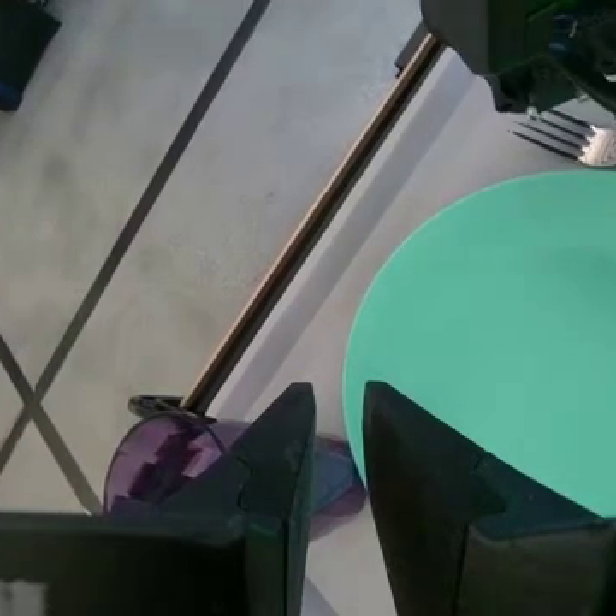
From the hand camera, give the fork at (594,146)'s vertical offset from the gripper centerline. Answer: Up: 3.7 cm
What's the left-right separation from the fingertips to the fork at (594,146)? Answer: Right: 17.8 cm
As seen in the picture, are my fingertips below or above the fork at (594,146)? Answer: Below
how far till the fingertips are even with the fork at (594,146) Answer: 25.1 cm
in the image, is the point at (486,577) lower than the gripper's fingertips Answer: Yes
